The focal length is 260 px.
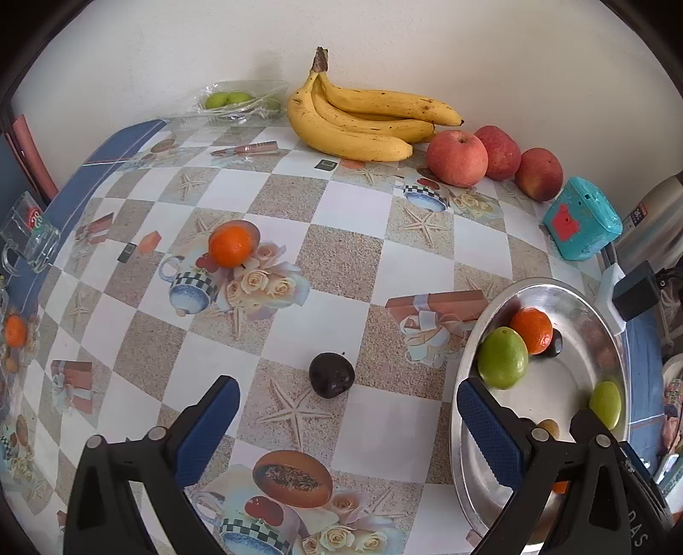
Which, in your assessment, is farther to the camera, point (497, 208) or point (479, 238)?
point (497, 208)

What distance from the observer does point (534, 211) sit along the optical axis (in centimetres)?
27.6

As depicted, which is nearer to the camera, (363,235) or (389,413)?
(389,413)

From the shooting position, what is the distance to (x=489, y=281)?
21.6 centimetres

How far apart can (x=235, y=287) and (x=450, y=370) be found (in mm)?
180

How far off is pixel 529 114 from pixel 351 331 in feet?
1.375

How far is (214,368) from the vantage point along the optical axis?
170 mm

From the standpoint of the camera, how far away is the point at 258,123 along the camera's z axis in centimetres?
32.5

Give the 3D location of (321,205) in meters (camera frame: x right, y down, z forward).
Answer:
(-0.024, -0.091, 0.238)

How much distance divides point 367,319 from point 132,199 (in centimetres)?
33.4

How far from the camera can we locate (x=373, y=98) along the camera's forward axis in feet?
0.831

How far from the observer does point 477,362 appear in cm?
16.4

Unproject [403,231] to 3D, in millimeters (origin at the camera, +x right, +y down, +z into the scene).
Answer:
(53, -64, 231)

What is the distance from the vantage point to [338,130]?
0.836ft

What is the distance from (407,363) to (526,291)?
0.117 m

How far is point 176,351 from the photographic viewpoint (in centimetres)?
17.3
